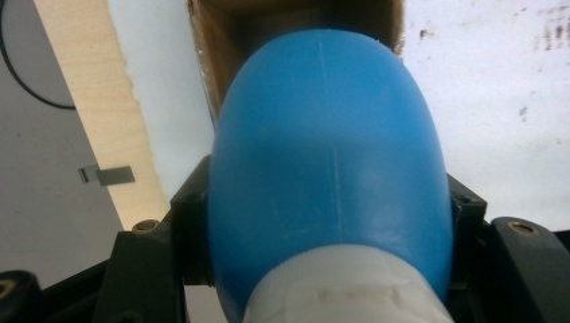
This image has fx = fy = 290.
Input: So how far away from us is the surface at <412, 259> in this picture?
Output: Depth: 64 millimetres.
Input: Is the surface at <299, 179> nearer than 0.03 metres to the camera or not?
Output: no
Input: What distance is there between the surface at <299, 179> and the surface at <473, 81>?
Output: ~321 millimetres
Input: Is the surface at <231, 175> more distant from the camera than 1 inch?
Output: yes
